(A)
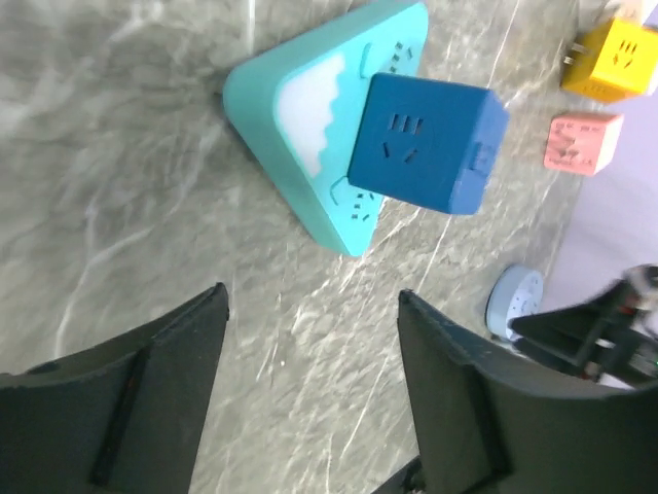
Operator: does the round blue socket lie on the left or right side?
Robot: Right.
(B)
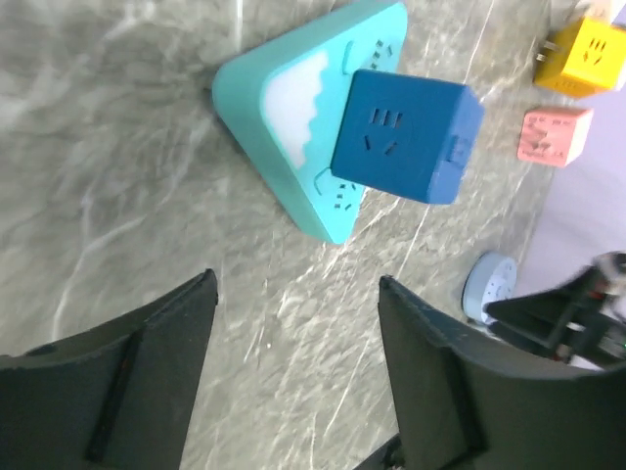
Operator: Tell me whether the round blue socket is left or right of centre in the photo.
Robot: Right.
